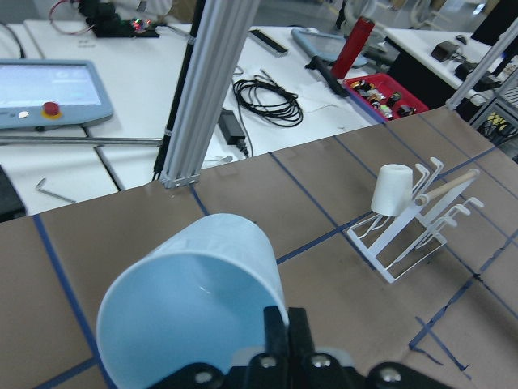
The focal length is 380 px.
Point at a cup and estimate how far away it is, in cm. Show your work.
Location: (392, 190)
Edge pixels: (387, 216), (399, 164)
Apparent size = √((399 − 387)² + (216 − 164)²) = 53 px
True size ≈ 9.7 cm
Distance = focal length × true size / apparent size = 380 × 9.7 / 53 = 69.5 cm
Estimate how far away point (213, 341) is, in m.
0.19
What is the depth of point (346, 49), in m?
1.38
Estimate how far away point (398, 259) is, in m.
0.77
